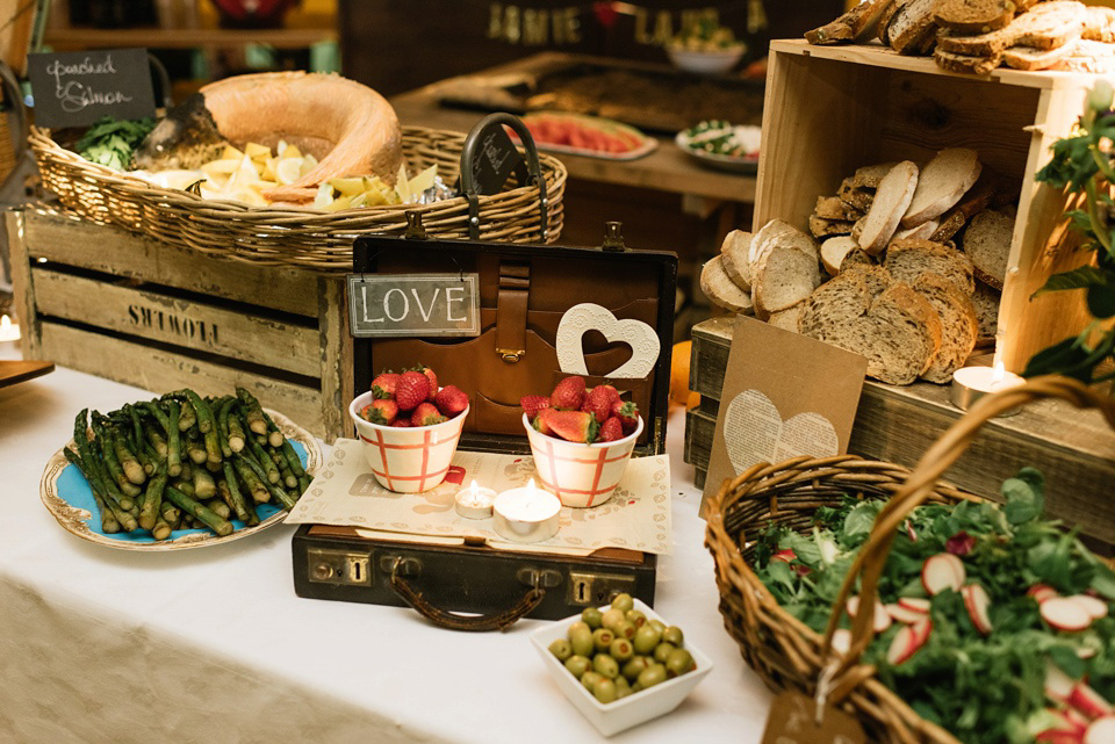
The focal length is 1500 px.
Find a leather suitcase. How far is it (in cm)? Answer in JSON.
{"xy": [498, 425], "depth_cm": 152.3}
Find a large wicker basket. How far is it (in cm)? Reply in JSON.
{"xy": [297, 224], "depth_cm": 151.7}
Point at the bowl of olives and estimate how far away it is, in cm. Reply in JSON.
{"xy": [621, 664], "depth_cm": 122.2}
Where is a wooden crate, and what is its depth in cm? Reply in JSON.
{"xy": [181, 317], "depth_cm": 169.9}
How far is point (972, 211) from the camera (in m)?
1.509
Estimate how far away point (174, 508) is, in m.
1.425
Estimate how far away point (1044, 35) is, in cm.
134.1
